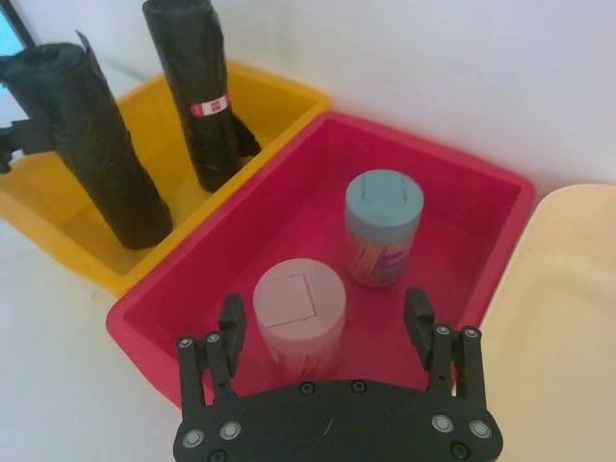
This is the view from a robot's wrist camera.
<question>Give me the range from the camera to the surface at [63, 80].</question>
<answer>20.4 centimeters</answer>
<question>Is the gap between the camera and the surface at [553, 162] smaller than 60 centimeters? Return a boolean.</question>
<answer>true</answer>
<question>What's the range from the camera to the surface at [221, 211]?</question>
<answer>25.8 centimeters</answer>
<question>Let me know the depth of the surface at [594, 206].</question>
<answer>25.1 centimeters</answer>
